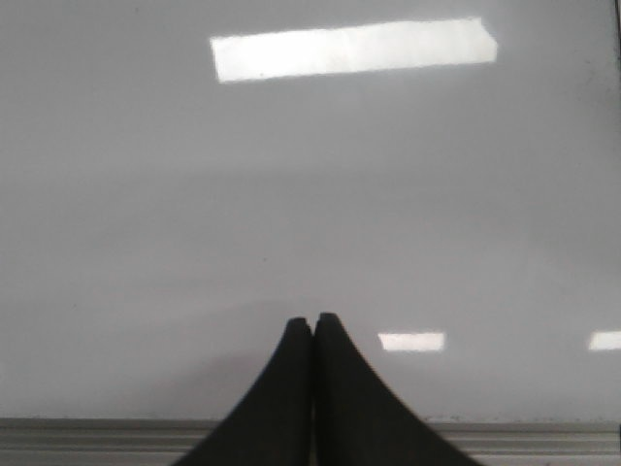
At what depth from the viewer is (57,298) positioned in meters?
0.162

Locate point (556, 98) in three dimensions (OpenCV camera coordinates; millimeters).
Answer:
(82, -42, 162)

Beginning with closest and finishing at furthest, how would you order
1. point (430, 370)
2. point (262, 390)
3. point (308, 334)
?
point (262, 390) → point (308, 334) → point (430, 370)

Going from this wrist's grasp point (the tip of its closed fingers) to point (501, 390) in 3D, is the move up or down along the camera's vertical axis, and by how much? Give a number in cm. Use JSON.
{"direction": "down", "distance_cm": 2.5}

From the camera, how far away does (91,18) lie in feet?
0.539

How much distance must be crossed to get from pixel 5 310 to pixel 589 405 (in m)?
0.200

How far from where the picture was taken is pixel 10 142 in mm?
164

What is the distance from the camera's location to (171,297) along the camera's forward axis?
16.4 cm

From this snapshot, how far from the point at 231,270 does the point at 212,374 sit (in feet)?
0.117

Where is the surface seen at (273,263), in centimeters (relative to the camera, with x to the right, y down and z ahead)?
(-1.4, 1.4, 16.4)

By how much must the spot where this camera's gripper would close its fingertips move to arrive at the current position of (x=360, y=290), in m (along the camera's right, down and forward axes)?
(0.015, -0.009, 0.045)

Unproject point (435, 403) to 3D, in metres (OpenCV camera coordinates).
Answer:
(0.041, 0.061, 0.161)

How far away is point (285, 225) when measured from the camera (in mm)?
165

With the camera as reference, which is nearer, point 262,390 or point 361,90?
point 262,390

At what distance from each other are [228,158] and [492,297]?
4.04 inches

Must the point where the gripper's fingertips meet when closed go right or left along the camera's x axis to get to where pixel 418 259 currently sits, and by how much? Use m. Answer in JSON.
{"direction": "right", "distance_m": 0.035}

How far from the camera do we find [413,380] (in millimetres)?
161

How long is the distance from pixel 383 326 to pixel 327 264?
0.093 ft

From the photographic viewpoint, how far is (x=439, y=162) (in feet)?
0.536

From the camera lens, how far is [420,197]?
0.164 metres

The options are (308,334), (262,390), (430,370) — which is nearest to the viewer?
(262,390)

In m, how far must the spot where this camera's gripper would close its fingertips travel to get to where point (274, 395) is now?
0.039

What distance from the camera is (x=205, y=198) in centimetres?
16.5

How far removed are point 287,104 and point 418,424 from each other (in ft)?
0.393

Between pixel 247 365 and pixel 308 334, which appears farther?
pixel 247 365

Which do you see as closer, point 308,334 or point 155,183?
point 308,334
